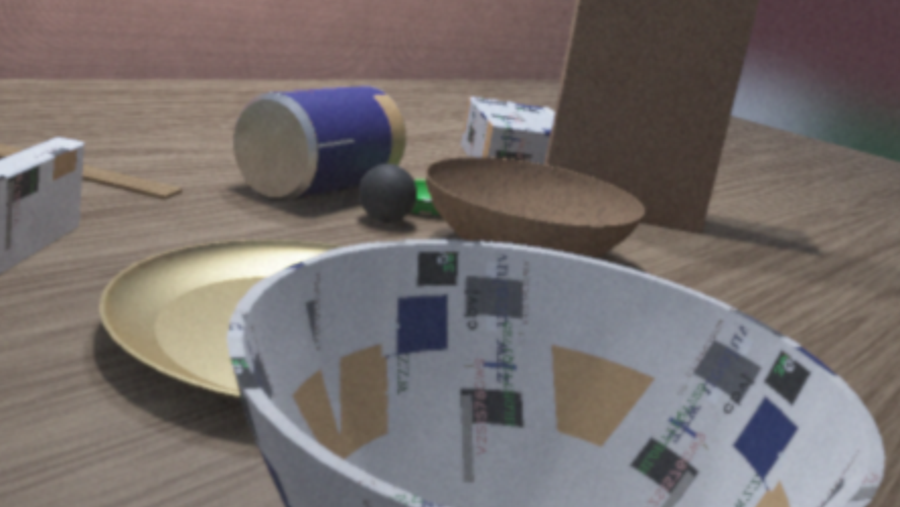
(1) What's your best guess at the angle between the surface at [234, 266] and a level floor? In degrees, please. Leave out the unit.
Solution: 22
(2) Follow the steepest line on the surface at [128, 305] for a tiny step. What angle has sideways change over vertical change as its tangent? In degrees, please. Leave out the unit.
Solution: 64
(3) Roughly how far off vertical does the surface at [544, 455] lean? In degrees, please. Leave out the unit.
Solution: 29
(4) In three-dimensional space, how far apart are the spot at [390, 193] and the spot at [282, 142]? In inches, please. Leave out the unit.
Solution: 3.1
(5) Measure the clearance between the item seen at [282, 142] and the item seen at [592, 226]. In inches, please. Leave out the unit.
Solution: 2.3
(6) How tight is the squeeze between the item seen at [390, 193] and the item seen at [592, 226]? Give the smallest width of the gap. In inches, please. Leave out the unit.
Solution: 0.5
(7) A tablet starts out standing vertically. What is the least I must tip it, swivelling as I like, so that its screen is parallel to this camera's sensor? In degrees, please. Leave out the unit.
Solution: 19
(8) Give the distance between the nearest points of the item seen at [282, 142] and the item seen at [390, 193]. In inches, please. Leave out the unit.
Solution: 0.7
